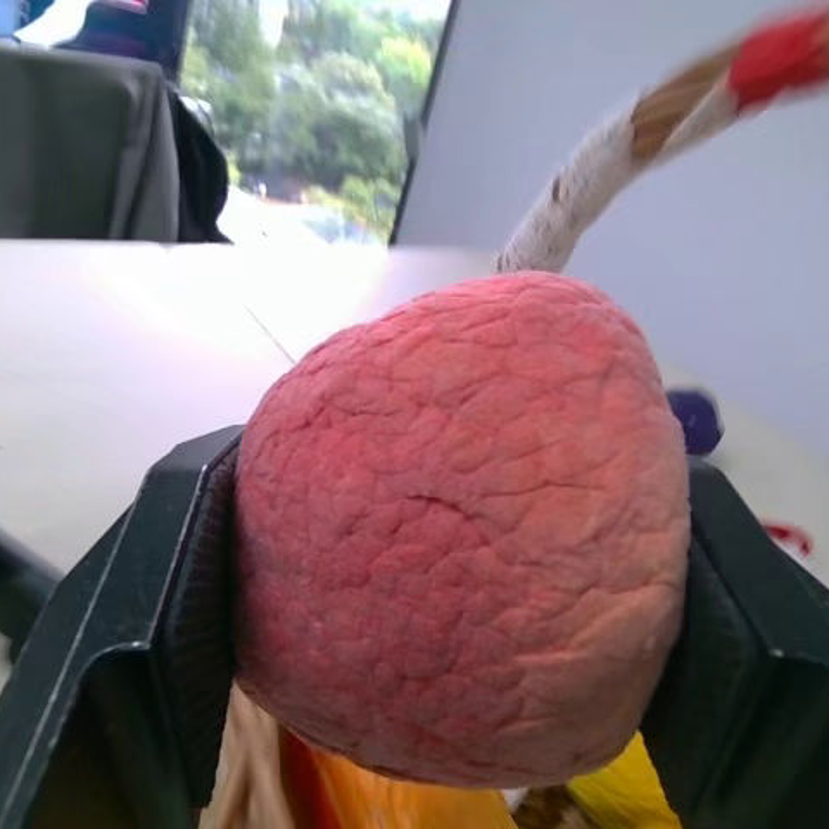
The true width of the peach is 1.8 in.
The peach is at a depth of 2.5 in.
